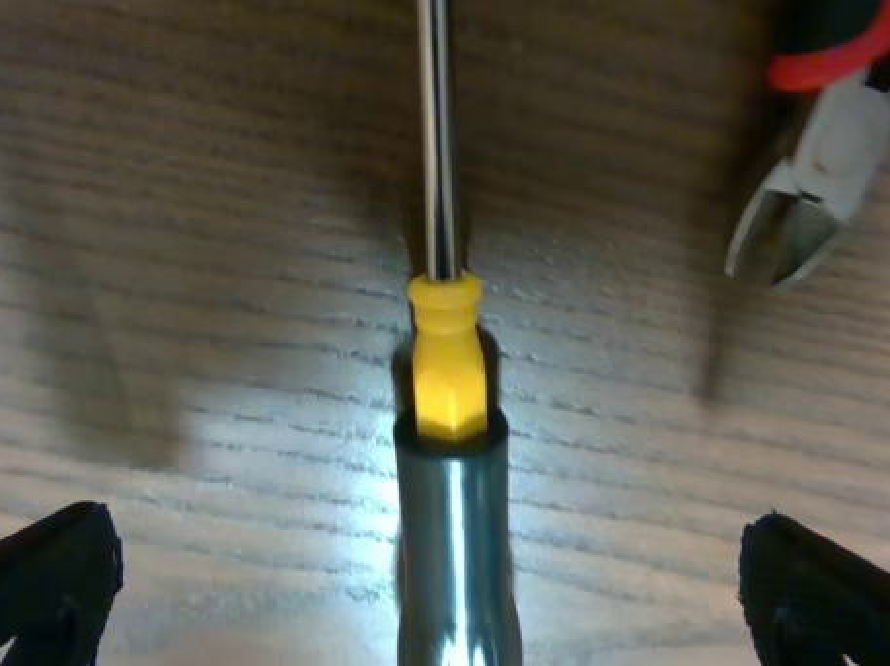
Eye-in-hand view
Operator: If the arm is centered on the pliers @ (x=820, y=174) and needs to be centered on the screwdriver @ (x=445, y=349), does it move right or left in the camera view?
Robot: left
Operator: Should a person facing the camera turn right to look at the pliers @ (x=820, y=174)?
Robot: no
